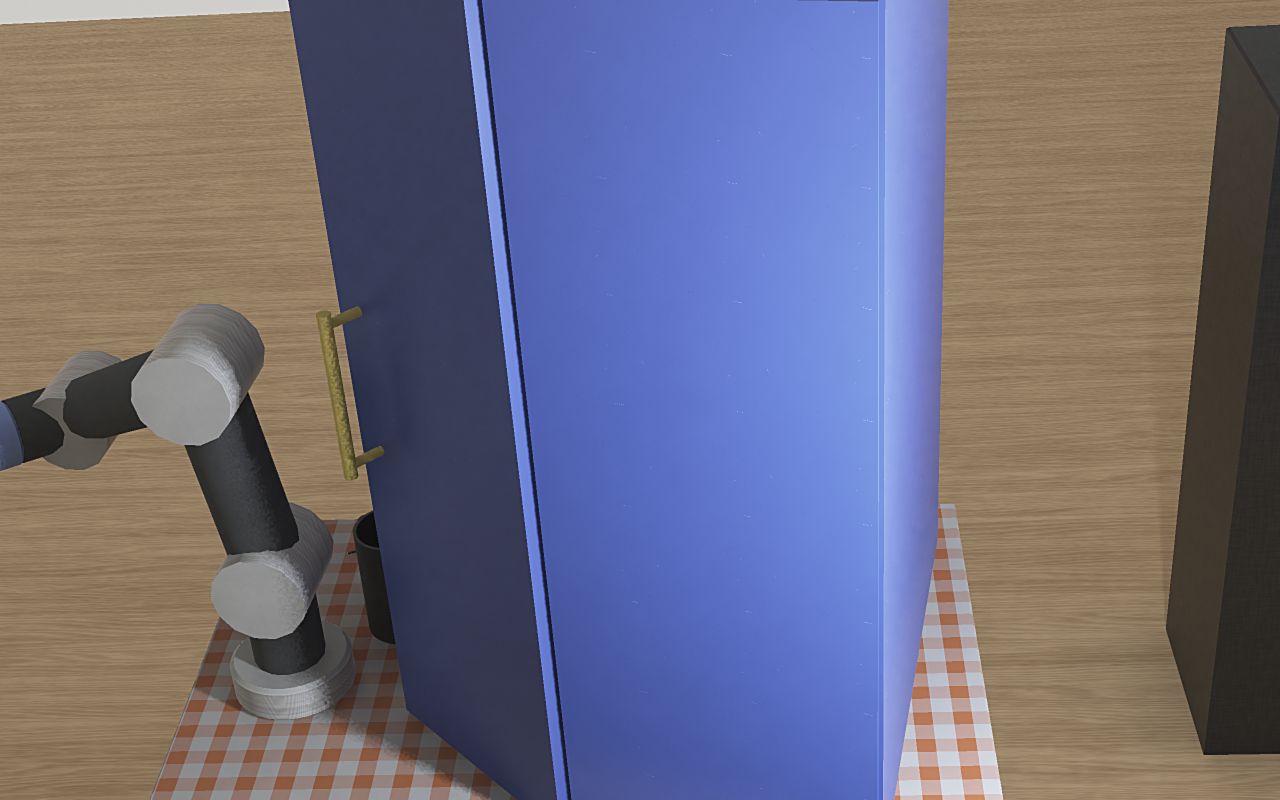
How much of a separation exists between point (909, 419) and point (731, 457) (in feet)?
0.68

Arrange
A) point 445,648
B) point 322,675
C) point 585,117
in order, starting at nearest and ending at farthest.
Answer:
point 585,117 < point 445,648 < point 322,675

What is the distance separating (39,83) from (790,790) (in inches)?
189.17

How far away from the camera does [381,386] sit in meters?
1.44

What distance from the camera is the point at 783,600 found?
4.391ft

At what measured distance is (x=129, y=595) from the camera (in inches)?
134.88

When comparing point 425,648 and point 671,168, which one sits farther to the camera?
point 425,648

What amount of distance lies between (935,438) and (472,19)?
711 millimetres

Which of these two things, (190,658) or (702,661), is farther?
(190,658)

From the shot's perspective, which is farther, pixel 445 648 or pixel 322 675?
pixel 322 675

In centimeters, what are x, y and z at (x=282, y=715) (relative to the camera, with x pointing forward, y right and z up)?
(164.3, -30.9, -27.3)

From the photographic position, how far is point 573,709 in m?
1.44

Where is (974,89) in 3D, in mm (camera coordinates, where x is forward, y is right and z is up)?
(5166, 910, 845)

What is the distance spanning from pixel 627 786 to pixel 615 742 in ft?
0.15

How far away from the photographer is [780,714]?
139.4cm

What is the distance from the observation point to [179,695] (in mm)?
3175

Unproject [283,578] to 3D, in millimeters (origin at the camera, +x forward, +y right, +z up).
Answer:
(1574, -296, -148)

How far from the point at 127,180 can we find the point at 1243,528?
3.30 m

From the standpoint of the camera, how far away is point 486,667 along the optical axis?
1490 millimetres

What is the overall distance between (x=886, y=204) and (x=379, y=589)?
71.4 centimetres

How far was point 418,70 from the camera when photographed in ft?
4.00

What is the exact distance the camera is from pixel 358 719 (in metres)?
1.65

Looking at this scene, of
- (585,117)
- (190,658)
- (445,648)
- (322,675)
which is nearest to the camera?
(585,117)
